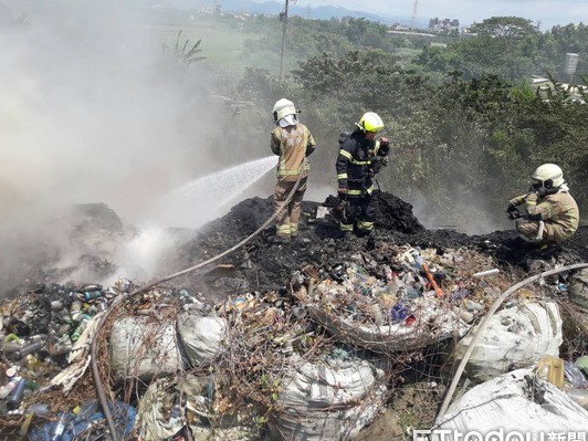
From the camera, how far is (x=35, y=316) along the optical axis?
4.40m

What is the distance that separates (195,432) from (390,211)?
448 centimetres

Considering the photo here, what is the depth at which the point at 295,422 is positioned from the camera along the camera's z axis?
3863 millimetres

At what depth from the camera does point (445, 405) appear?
4002 mm

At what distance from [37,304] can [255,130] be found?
1526cm

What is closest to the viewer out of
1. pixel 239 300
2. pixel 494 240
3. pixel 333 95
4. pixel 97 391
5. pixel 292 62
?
pixel 97 391

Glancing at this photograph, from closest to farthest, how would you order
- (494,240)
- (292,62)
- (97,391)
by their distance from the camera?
(97,391) < (494,240) < (292,62)

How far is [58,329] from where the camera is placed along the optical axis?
433 centimetres

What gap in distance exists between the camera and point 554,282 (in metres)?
5.46

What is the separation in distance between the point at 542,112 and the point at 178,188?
424 inches

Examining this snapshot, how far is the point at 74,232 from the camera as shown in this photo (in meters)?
6.47

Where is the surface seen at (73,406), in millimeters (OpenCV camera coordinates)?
(-1816, 1529, 3902)

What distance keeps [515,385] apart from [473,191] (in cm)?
1033

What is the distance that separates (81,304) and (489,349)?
3.84 m

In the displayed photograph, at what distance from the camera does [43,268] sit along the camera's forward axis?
5748 millimetres

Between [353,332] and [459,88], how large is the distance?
15.2 m

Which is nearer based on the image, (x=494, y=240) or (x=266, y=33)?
(x=494, y=240)

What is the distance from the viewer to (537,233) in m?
5.47

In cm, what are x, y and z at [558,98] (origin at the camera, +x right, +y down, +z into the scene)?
(743, -342, 1349)

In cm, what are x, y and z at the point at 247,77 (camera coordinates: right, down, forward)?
(-249, -756, 2507)

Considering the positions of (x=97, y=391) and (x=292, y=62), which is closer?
(x=97, y=391)

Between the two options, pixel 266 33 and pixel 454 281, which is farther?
pixel 266 33

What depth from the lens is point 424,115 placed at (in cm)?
1626
